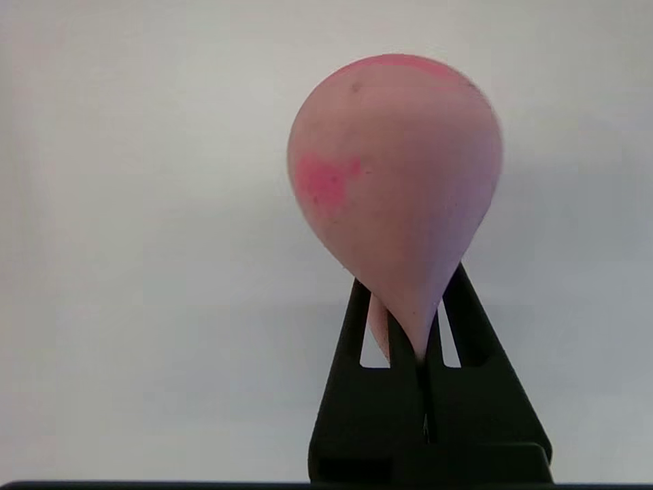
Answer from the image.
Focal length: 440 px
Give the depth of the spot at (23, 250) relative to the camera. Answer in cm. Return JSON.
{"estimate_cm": 20.9}
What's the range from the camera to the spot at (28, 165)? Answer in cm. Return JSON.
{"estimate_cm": 20.3}
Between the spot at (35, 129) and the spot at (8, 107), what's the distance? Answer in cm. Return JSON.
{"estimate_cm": 1.4}
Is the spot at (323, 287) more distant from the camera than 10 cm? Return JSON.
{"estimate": true}
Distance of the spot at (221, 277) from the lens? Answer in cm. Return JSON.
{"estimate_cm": 20.5}
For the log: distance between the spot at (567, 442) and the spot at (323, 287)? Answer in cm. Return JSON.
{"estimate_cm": 14.3}
